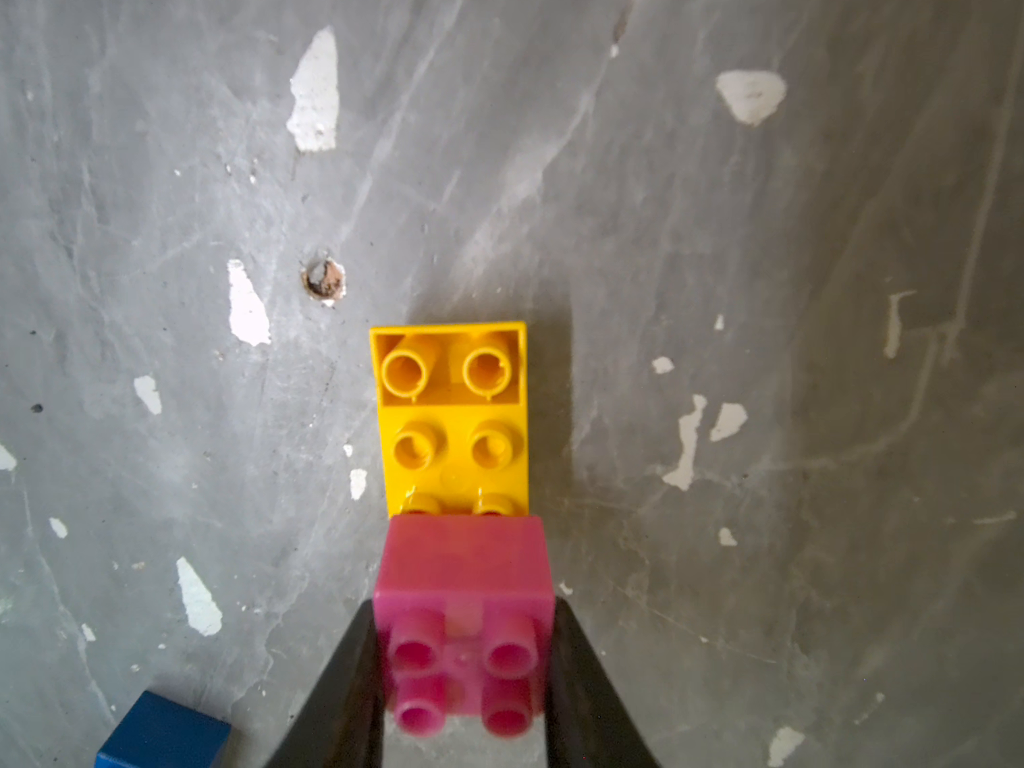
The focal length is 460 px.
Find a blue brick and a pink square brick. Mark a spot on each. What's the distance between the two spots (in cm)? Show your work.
Blue brick: at (165, 735), depth ≈ 14.7 cm
Pink square brick: at (466, 586), depth ≈ 8.0 cm
Gap in the image plane ≈ 12.2 cm
Depth gap = 14.7 - 8.0 = 6.7 cm
Distance = √(gap in the image plane² + depth gap²) = √(12.2² + 6.7²) = 13.9 cm
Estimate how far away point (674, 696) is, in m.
0.134
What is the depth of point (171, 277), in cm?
11.4
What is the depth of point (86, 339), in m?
0.121
